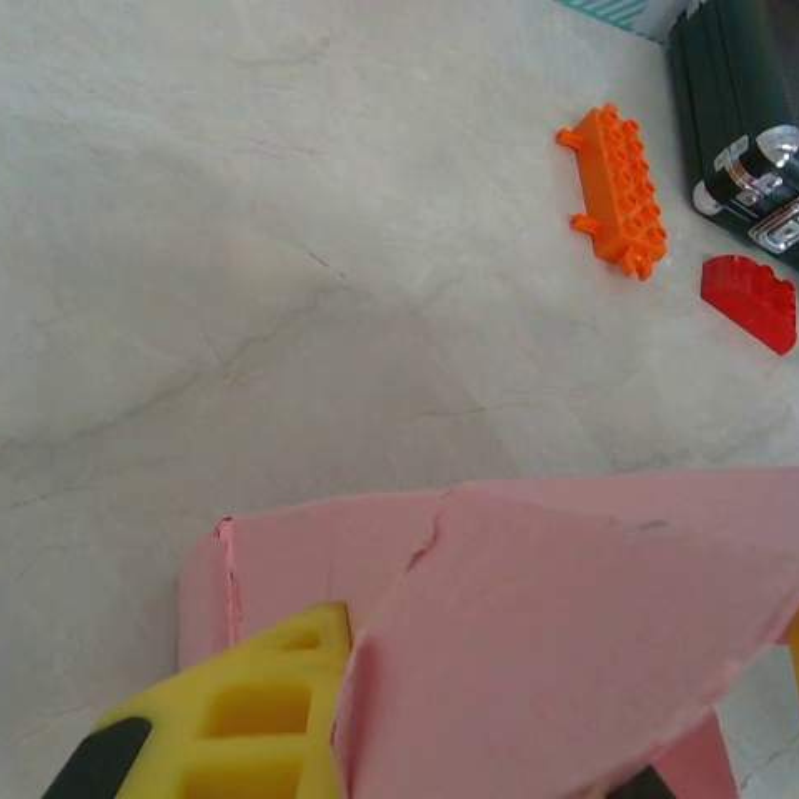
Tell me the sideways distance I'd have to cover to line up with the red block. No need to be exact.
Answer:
Right 22 centimetres.
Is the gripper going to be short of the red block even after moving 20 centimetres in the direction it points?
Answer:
Yes.
